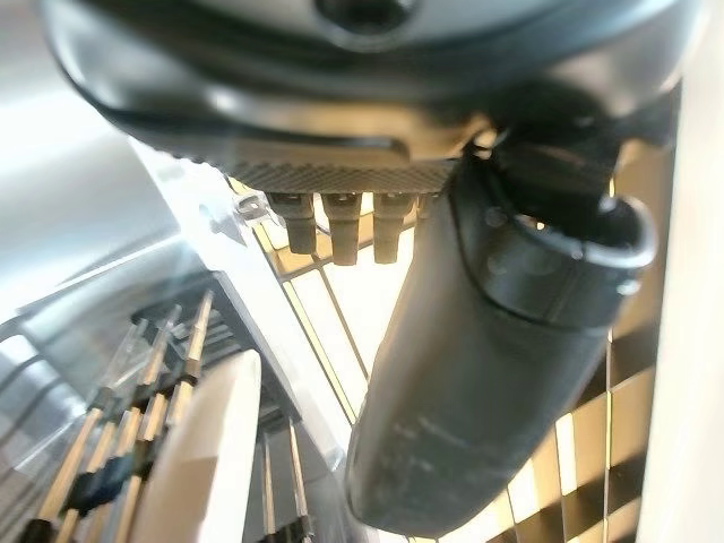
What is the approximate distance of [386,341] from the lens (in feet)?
0.262

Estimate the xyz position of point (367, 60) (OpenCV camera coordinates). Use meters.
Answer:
(-0.001, -0.029, 0.044)

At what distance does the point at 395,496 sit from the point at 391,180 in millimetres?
77

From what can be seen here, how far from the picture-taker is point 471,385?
6.6cm

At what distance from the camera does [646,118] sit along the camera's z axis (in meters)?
0.049

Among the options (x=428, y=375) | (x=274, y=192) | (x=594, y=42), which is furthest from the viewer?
(x=274, y=192)

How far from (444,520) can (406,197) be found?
87 mm

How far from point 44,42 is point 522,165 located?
0.340 meters

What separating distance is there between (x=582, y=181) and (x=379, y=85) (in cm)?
3.3

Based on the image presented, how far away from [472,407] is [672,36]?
0.064 m

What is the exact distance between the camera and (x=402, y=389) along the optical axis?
0.243 feet

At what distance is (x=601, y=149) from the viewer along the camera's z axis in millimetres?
51

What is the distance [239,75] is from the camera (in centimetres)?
4.7

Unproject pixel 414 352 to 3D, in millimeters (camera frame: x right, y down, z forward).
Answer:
(8, 13, 69)

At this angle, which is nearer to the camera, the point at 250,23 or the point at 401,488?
the point at 250,23

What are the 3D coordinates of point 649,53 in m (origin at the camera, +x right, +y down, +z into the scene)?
(0.034, -0.029, 0.042)

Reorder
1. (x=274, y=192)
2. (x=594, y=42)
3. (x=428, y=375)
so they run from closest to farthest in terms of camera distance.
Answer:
(x=594, y=42), (x=428, y=375), (x=274, y=192)

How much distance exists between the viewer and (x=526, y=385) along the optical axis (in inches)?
2.49

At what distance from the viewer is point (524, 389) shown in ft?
0.210

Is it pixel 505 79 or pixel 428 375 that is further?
pixel 428 375

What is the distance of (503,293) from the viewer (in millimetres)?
56

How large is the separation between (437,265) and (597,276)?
0.082ft

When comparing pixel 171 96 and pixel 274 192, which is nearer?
pixel 171 96
